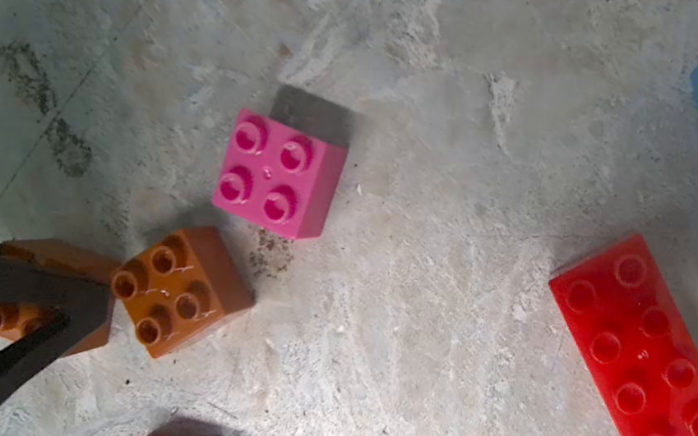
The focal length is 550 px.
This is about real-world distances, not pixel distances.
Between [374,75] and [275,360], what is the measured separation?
0.330ft

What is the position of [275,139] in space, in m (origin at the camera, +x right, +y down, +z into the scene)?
(-0.020, -0.023, 0.185)

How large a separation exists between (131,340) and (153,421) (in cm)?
3.0

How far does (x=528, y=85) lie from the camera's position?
17.5 cm

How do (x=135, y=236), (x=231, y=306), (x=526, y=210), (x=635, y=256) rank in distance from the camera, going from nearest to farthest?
(x=635, y=256) → (x=526, y=210) → (x=231, y=306) → (x=135, y=236)

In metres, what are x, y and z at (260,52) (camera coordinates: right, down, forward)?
(-0.028, -0.053, 0.207)

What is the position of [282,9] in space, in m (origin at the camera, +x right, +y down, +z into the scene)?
(-0.020, -0.066, 0.203)

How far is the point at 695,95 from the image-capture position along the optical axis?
154 millimetres

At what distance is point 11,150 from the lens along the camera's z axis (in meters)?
0.24

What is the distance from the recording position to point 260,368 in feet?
0.69

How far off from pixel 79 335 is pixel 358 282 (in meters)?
0.10

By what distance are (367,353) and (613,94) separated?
11.7 cm

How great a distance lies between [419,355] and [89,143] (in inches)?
5.54

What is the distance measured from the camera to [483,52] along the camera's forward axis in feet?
0.59

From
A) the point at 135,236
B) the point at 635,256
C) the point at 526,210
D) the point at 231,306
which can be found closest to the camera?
the point at 635,256

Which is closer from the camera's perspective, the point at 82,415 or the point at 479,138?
the point at 479,138

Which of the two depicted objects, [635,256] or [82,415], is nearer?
[635,256]

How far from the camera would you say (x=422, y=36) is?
0.612 feet

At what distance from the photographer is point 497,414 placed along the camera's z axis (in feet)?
0.59

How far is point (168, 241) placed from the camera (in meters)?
0.20

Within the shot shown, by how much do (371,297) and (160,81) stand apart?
10.3 centimetres

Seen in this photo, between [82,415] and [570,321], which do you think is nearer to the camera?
[570,321]

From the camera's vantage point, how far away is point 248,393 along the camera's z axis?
0.21m
